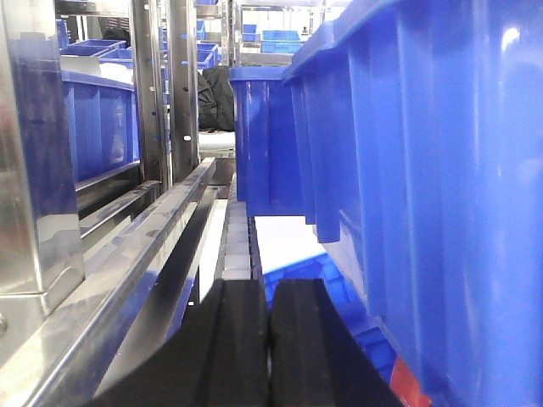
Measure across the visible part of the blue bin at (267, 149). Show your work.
Actual size ≈ 17.9 cm
Edges: (262, 67), (271, 215)
Size in the image = √((271 − 262)² + (215 − 67)²) = 148 px
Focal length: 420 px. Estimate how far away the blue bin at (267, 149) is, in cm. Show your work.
Distance from the camera = focal length × actual size ÷ size in the image = 420 × 17.9 ÷ 148 = 50.8 cm
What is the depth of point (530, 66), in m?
0.114
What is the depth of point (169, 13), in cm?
84.5
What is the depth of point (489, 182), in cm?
12.8
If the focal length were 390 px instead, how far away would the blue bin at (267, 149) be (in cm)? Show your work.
Distance from the camera = focal length × actual size ÷ size in the image = 390 × 17.9 ÷ 148 = 47.2 cm
